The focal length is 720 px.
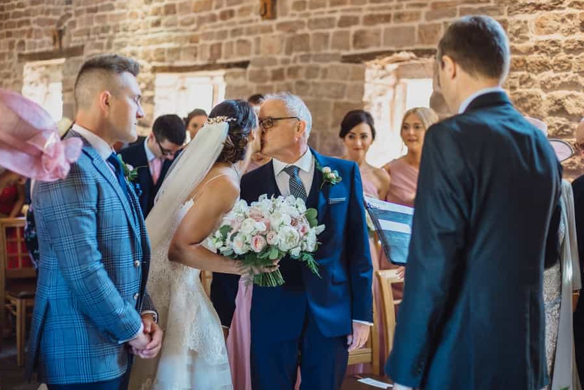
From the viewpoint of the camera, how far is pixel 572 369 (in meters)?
4.30

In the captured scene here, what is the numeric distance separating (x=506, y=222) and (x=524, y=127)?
0.28m

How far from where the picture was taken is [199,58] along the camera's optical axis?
959 centimetres

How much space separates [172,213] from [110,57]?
747 mm

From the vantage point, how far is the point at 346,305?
316 cm

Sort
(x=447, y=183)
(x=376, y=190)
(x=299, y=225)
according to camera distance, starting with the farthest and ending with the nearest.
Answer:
(x=376, y=190) > (x=299, y=225) > (x=447, y=183)

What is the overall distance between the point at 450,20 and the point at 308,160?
172 inches

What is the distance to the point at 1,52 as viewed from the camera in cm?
1271

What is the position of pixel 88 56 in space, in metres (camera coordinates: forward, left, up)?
(11.19, 3.15, 2.15)

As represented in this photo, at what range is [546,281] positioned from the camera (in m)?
4.22

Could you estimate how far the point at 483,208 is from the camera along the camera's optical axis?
1.94 metres

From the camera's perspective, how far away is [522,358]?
1991 millimetres

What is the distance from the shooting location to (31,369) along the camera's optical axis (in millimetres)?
2463

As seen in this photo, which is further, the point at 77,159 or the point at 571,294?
the point at 571,294

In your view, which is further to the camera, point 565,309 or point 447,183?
point 565,309

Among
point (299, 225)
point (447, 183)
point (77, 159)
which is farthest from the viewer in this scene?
point (299, 225)

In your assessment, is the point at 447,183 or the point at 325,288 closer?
the point at 447,183

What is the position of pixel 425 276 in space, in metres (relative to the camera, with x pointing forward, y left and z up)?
(1.93, -0.36, -0.22)

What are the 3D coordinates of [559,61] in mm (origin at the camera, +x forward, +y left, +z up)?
(6431, -2385, 1187)

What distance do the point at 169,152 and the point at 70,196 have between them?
12.6ft

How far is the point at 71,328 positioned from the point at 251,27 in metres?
7.05

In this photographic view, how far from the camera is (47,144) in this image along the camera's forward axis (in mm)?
2225

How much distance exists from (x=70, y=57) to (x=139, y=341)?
32.4ft
